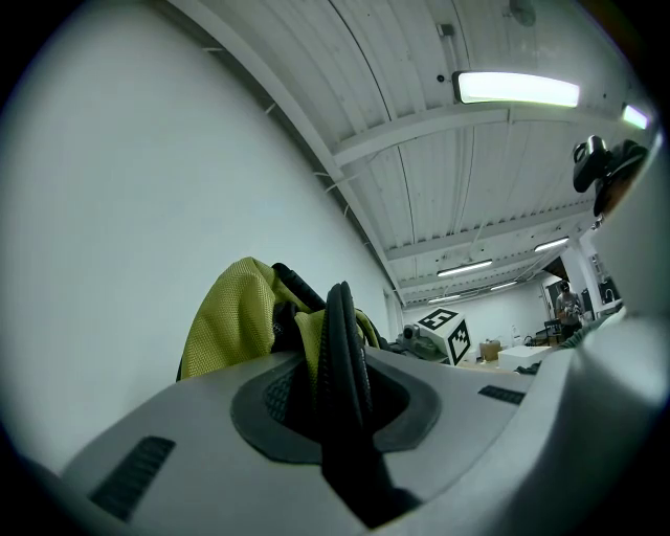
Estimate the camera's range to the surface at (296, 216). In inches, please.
22.2
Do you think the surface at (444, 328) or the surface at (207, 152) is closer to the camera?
surface at (444, 328)
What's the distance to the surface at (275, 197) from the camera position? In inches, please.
18.7
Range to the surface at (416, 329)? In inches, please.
9.3
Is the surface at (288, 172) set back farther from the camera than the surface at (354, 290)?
no
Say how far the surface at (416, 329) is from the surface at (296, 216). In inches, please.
20.4
